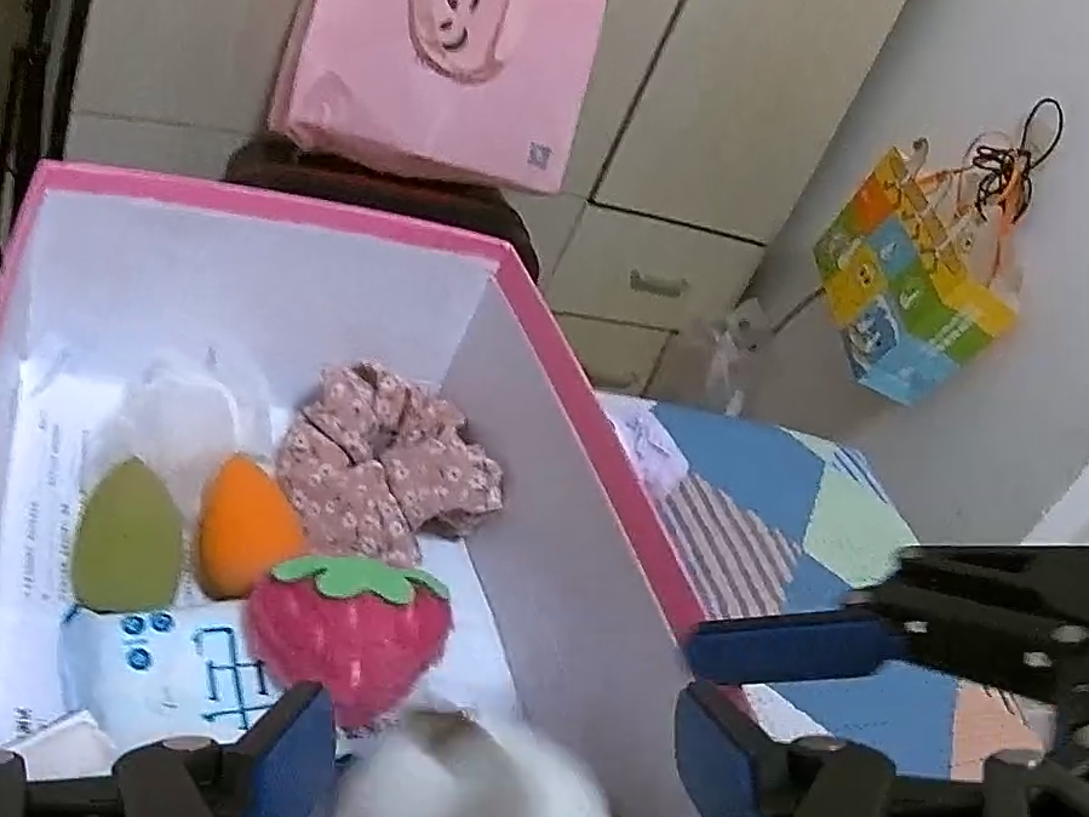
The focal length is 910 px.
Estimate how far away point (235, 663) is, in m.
0.278
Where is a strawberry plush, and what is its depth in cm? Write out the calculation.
Pixel: (354, 633)
Edge pixels: (274, 565), (422, 681)
Apparent size = √((422 − 274)² + (681 − 565)²) = 188 px
True size ≈ 5.8 cm
Distance from the camera = focal length × true size ÷ apparent size = 910 × 5.8 ÷ 188 = 28.1 cm
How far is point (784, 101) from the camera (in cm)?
113.5
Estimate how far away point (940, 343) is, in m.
0.938
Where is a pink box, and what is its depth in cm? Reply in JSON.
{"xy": [614, 481], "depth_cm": 29.7}
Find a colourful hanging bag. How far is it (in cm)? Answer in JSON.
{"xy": [917, 300], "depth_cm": 92.7}
